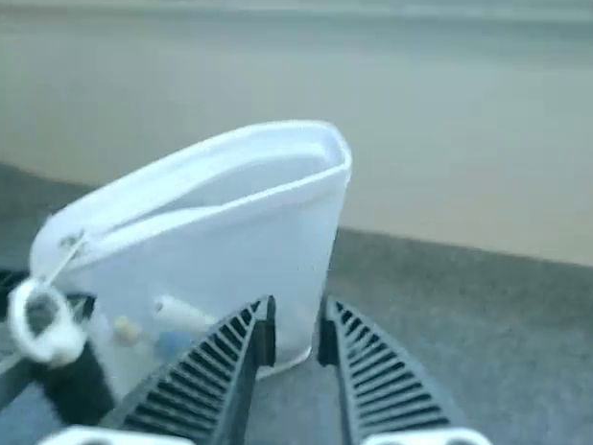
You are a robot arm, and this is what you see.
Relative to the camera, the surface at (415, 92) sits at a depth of 0.424 meters.
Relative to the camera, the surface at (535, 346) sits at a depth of 0.363 meters.
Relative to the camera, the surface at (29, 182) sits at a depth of 0.656 meters.
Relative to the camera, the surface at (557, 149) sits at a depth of 0.412 meters.
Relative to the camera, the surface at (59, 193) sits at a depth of 0.646 meters.
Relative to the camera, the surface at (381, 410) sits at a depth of 0.081 meters.
